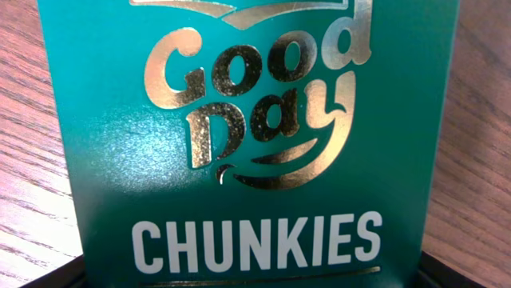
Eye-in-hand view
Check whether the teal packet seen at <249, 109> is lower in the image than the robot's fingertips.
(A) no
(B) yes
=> A
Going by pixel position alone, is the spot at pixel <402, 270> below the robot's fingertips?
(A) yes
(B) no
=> A
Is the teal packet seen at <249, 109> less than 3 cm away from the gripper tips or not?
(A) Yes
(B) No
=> B
